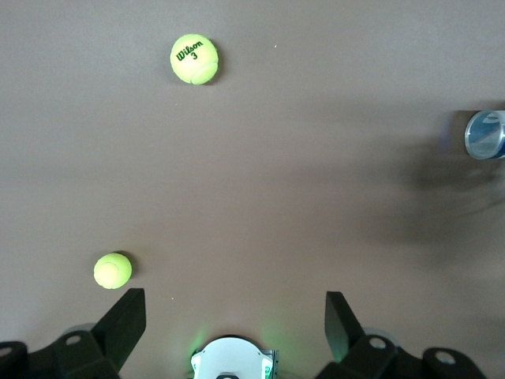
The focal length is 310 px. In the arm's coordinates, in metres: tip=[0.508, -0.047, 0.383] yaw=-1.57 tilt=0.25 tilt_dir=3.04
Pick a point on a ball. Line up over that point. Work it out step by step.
Ball: pixel (193, 55)
Where the gripper would land: (254, 153)
Error right in the image ≈ -0.079 m
Error up in the image ≈ 0.154 m
Image right, in the arm's axes = (cos(yaw), sin(yaw)) = (cos(-1.57), sin(-1.57)) = (0.001, -1.000)
Image up, in the arm's axes = (-sin(yaw), cos(yaw)) = (1.000, 0.001)
Move = error right × image right + error up × image up = -0.079 × (0.001, -1.000) + 0.154 × (1.000, 0.001) = (0.154, 0.079) m
Target = tip + move = (0.508, -0.047) + (0.154, 0.079) = (0.662, 0.032) m
Distance to move = √(0.154² + 0.079²) = 0.173 m
Lined up to begin with (within 0.02 m)? 0.173 ≥ 0.02, so no
